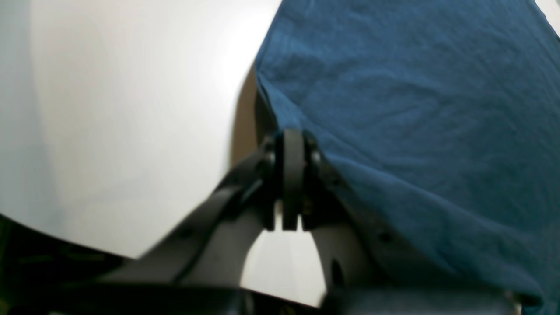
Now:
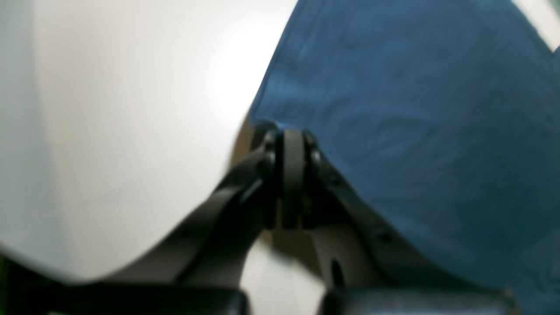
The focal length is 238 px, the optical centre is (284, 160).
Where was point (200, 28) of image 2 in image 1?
out of view
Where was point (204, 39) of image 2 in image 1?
out of view
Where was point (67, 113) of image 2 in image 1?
[57, 59]
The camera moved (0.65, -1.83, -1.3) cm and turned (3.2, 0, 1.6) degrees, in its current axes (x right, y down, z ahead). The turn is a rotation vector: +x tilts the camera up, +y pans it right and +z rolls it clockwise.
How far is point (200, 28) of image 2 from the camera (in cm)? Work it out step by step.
In image 1: out of view, so can't triangulate
Depth ~ 19.6 cm
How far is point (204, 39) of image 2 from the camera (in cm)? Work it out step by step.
In image 1: out of view, so can't triangulate
Depth ~ 19.6 cm
